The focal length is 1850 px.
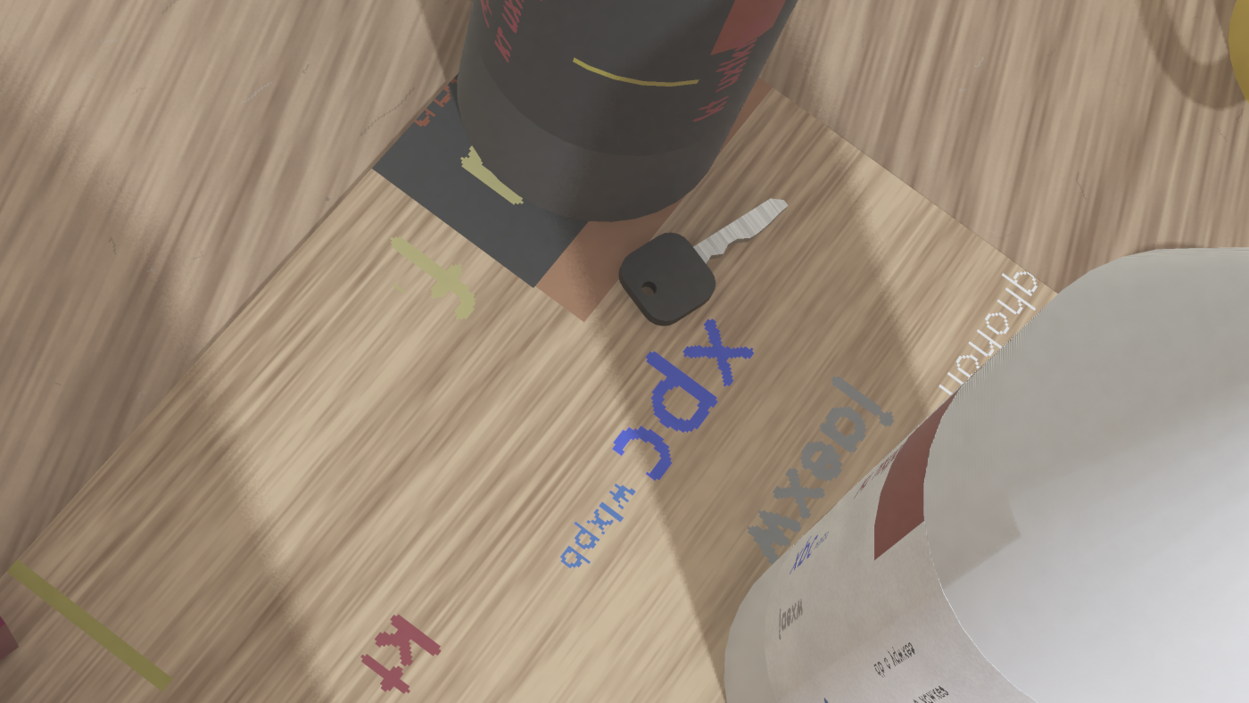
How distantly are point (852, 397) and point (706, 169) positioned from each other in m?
0.073

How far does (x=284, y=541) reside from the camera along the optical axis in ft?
1.486

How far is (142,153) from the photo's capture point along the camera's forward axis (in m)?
0.484

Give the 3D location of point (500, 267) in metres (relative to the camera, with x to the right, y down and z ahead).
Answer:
(-0.033, -0.022, 0.489)

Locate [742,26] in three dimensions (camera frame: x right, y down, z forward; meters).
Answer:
(0.026, -0.072, 0.412)

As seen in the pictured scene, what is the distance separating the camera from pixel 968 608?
1.026ft

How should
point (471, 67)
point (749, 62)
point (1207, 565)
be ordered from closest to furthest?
point (1207, 565)
point (749, 62)
point (471, 67)

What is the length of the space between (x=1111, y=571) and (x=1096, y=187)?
278mm

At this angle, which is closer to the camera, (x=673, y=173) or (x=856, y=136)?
(x=673, y=173)

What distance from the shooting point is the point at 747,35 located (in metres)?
0.418

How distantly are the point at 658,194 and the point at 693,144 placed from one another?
2.6cm

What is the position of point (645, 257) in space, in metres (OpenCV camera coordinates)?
(0.006, -0.025, 0.494)

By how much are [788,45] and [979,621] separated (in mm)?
258

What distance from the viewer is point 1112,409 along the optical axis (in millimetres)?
273

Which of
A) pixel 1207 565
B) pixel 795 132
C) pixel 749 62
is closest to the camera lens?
pixel 1207 565

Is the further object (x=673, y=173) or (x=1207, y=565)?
(x=673, y=173)

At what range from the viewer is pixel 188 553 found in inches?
17.62

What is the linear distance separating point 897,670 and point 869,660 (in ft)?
0.037

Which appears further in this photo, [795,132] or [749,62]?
[795,132]

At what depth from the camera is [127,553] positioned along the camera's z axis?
445 millimetres

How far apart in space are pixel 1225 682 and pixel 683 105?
0.209 meters

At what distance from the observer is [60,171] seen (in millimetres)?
478

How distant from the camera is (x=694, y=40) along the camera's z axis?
0.411m
